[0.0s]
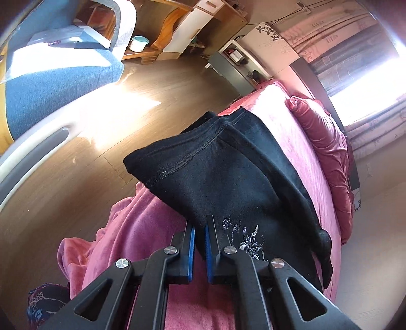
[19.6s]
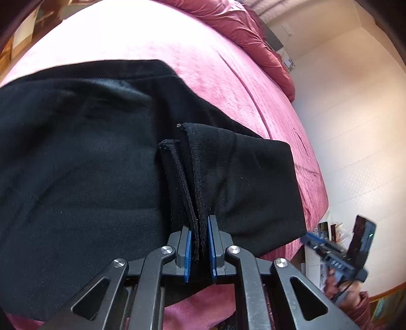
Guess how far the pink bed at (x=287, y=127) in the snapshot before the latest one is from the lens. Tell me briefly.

Estimated at 57.0 centimeters.

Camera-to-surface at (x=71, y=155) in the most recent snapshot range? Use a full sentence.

The camera is 9.7 centimeters from the surface at (x=71, y=155) in the most recent snapshot.

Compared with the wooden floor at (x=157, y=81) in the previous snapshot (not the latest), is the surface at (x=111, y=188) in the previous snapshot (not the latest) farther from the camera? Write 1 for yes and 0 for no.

0

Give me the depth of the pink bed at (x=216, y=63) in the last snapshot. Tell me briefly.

34.3 centimeters.

